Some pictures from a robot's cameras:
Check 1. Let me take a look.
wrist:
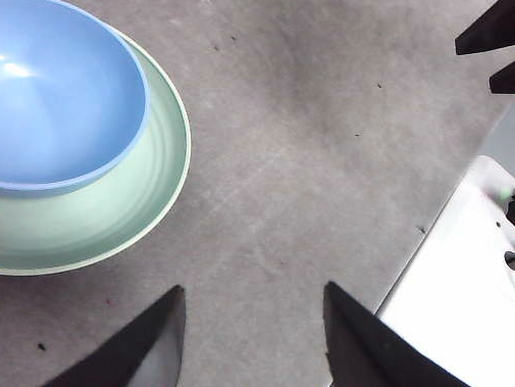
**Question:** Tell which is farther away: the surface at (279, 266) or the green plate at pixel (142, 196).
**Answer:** the surface at (279, 266)

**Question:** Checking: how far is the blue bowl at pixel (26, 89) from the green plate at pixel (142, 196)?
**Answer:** 0.099m

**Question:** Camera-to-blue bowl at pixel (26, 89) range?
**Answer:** 0.293m

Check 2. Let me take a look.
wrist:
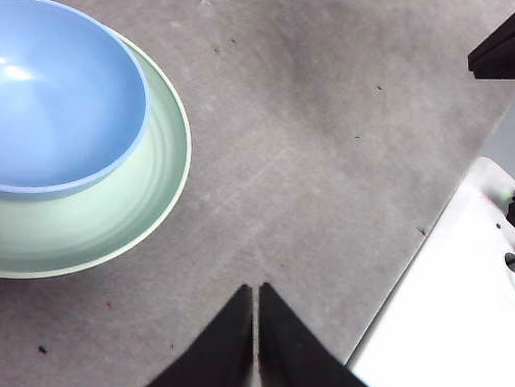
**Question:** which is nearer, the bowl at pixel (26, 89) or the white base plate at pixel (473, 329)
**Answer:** the bowl

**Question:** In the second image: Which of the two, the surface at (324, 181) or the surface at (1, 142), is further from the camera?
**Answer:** the surface at (324, 181)

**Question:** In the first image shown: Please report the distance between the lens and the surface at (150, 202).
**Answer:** 0.293m

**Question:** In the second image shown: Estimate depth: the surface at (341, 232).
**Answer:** 0.390m

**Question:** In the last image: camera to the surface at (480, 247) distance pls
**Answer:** 0.450m

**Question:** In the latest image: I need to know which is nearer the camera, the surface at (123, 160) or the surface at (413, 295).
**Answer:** the surface at (123, 160)

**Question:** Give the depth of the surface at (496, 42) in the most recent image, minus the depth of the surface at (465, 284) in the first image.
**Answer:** -0.150m

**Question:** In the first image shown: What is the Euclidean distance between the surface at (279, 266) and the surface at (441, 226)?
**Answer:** 0.183m

